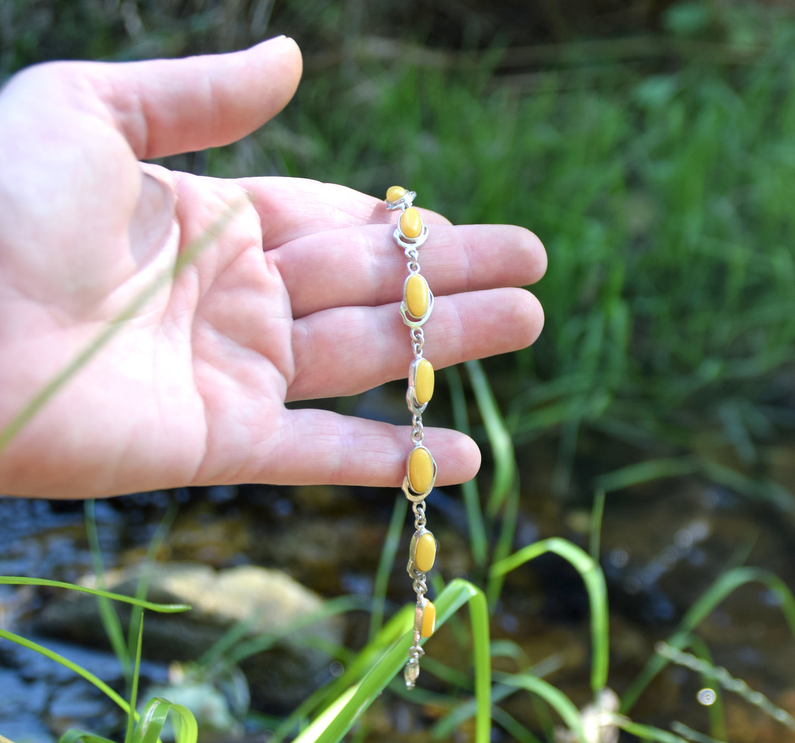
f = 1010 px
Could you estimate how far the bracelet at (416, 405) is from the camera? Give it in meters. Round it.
0.28
